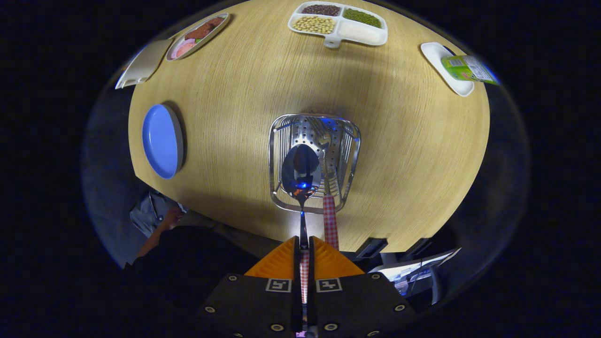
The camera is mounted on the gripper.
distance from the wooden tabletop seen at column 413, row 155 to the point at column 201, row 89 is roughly 39 centimetres
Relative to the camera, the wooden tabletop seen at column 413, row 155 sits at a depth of 20 centimetres.
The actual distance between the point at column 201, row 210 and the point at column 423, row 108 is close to 55 centimetres.
